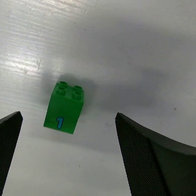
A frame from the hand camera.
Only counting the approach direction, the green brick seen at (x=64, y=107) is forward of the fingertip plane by 0.8 centimetres.
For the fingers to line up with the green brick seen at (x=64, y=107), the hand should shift 0.3 centimetres to the left.
